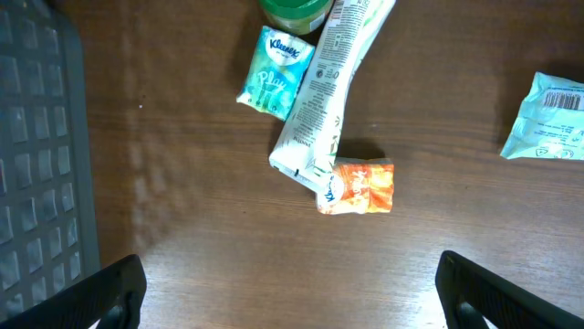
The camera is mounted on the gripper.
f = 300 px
Q: How much more distant than the spot at (34,131) is the spot at (235,246)? Answer in inches.
A: 3.9 inches
Q: The spot at (247,177) — depth? Answer in inches.
A: 12.7 inches
Q: Give me the range from the camera to the spot at (253,136). Answer in inches.
A: 12.4 inches
Q: Tell me the distance from the camera to the spot at (40,169). Answer in inches.
A: 9.8 inches
Q: How far is the spot at (312,82) from where the picture was taken? Answer in inches.
A: 10.8 inches
Q: What's the camera depth reading for the spot at (423,151)? Answer in inches.
A: 12.0 inches
